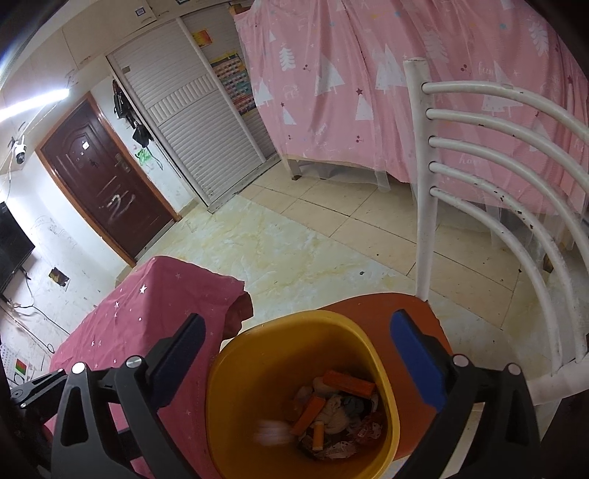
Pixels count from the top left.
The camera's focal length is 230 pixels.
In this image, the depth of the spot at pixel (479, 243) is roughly 82.5 cm.
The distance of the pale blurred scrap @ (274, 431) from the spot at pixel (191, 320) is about 33.5 cm.
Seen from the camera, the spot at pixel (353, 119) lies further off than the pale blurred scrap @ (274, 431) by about 73.7 cm.
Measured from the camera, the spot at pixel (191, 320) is 10.0 cm away.
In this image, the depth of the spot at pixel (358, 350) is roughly 26.0 cm.
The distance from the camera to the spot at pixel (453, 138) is 67.3 cm.
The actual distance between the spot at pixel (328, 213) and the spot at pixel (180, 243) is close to 151.4 cm.
